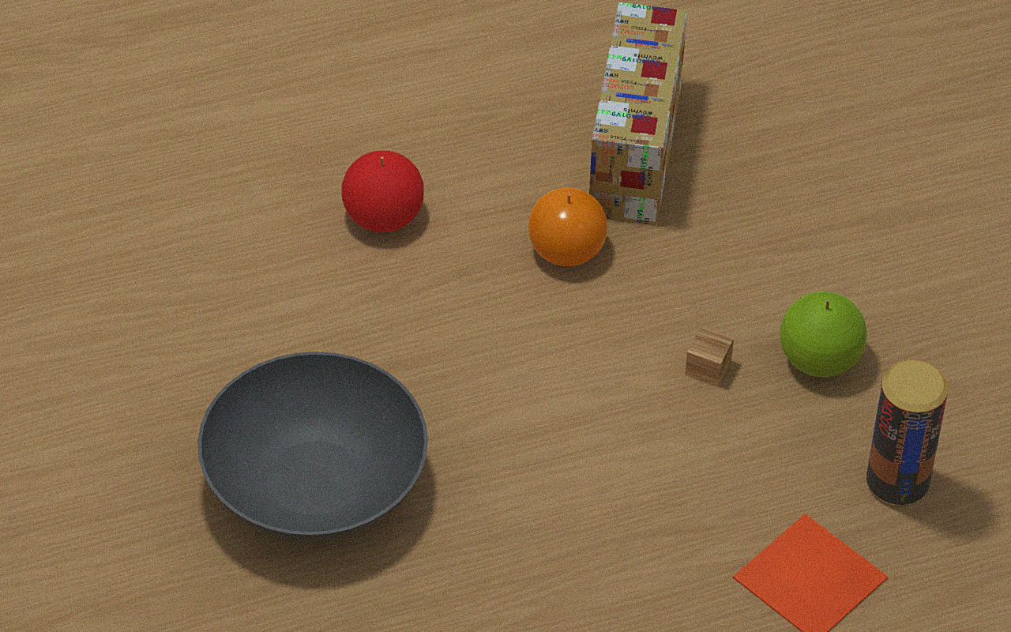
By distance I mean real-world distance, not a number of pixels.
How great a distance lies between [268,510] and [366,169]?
0.34m

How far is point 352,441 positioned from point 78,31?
55.5cm

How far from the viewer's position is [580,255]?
2767mm

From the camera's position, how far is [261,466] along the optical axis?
104.34 inches

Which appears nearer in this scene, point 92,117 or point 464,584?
point 464,584

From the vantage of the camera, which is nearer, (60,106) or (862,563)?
(862,563)

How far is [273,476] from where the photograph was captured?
8.678ft

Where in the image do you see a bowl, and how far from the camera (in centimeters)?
(313,445), 266.6 centimeters

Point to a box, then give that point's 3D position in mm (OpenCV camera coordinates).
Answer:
(637, 112), at (116, -178, 2781)

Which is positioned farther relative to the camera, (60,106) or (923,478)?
(60,106)

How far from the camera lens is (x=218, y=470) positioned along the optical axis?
2618mm

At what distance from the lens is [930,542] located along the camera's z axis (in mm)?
2616

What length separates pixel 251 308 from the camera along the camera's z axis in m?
2.77

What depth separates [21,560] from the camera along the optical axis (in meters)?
2.59

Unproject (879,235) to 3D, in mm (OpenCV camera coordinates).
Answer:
(333, -71, 2829)

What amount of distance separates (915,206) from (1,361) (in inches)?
32.35

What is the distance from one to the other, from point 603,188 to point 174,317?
1.293 feet

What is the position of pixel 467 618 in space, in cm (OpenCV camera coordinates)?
(-3.0, 24.3, 256.2)

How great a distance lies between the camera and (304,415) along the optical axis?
8.784ft
